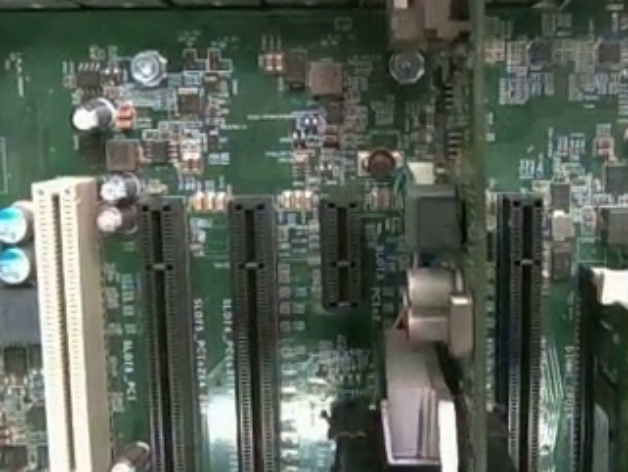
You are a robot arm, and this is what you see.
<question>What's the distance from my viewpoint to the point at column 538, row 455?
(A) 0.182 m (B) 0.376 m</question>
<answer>(A)</answer>
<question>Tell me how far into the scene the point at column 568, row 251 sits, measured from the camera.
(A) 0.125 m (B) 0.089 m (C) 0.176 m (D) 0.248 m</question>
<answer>(C)</answer>
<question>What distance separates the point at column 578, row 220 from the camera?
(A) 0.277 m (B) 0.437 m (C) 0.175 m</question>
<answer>(C)</answer>
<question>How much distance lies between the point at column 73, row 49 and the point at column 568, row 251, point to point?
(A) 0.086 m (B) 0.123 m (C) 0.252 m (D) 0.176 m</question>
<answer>(B)</answer>
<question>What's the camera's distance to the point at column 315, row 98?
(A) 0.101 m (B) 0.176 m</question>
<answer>(B)</answer>
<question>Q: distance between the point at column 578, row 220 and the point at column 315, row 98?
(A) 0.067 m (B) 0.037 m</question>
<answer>(A)</answer>
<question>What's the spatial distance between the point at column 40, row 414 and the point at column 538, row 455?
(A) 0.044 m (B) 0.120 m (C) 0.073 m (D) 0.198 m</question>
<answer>(B)</answer>
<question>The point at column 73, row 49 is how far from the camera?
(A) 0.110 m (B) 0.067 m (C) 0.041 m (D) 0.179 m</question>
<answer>(D)</answer>
